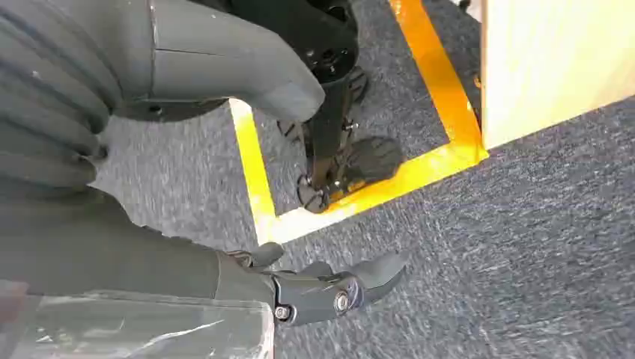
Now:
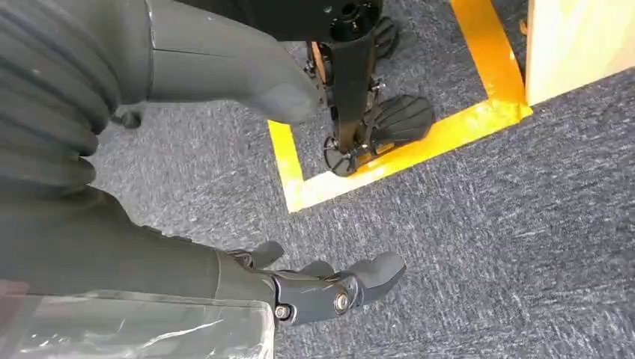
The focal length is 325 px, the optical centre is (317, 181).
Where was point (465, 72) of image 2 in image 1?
[429, 118]
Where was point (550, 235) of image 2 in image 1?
[511, 270]
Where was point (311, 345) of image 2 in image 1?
out of view
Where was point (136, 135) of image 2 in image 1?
[101, 168]
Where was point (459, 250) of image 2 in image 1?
[428, 286]
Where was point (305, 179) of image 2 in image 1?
[277, 215]
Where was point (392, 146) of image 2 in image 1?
[363, 184]
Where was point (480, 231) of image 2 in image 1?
[447, 266]
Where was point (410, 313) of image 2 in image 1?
[382, 351]
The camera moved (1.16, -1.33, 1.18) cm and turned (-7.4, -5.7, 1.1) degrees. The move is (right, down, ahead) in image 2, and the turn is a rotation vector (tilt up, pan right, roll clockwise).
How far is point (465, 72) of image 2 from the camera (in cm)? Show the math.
In image 1: (429, 118)
Lens distortion: small
With the camera's turn undone = (429, 118) rotated by (7.4, 5.7, -1.1) degrees = (470, 67)
Disparity in x = 470 - 465 = 5 px, too small to triangulate
Estimated depth: about 61.3 cm
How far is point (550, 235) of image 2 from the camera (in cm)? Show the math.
In image 1: (511, 270)
Lens distortion: small
With the camera's turn undone = (511, 270) rotated by (7.4, 5.7, -1.1) degrees = (553, 226)
Disparity in y = 226 - 235 = -9 px, too small to triangulate
Estimated depth: about 52.9 cm
